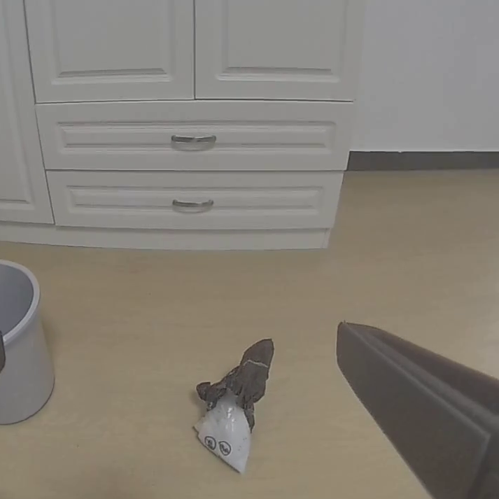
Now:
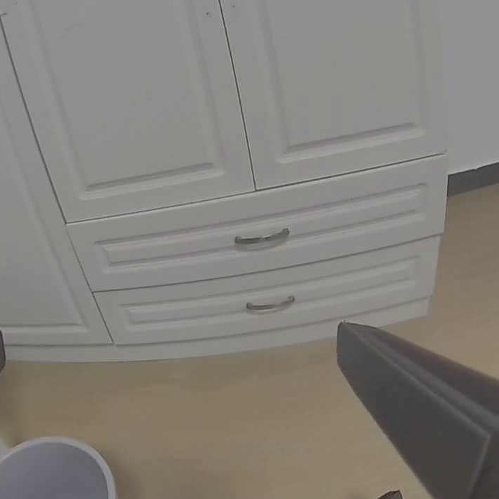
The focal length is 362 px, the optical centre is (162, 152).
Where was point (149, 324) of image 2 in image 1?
[88, 208]
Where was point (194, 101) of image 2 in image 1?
[158, 17]
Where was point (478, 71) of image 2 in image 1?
[416, 66]
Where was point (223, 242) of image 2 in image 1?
[161, 138]
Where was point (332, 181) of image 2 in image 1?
[257, 103]
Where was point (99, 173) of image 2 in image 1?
[72, 63]
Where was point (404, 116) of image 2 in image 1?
[324, 63]
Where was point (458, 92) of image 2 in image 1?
[394, 81]
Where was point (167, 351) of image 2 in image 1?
[99, 238]
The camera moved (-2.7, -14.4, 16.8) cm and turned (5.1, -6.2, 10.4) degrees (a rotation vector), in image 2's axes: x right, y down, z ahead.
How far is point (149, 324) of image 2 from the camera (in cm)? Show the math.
In image 1: (88, 208)
Lens distortion: too large to triangulate
Depth by eye ≈ 82.1 cm
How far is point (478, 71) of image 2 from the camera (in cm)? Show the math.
In image 1: (416, 66)
Lens distortion: too large to triangulate
Depth by eye ≈ 103.0 cm
